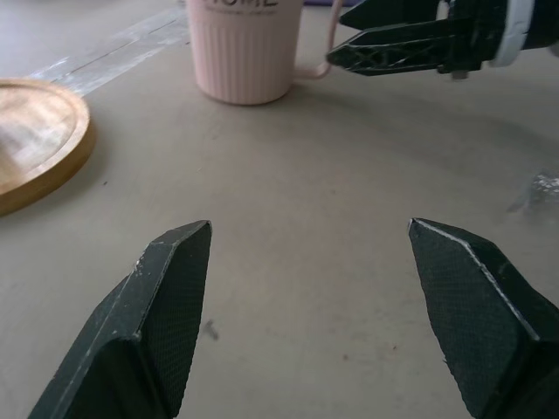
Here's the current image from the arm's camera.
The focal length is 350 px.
> please estimate depth for the point at (442, 318)
A) 8.5cm
B) 15.6cm
A) 8.5cm
> How far back from the lens is the point at (503, 264)?
A) 6.9cm
B) 60.7cm
C) 14.2cm
D) 29.4cm
A) 6.9cm
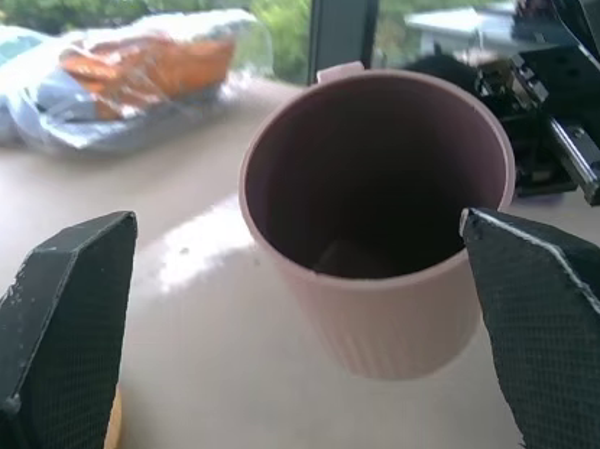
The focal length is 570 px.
> please estimate depth for the point at (31, 259)
A) 34.2cm
B) 7.2cm
C) 15.7cm
D) 3.3cm
B) 7.2cm
> How far back from the lens is the point at (586, 402)?
A) 1.8cm
B) 3.5cm
C) 0.9cm
D) 7.1cm
D) 7.1cm
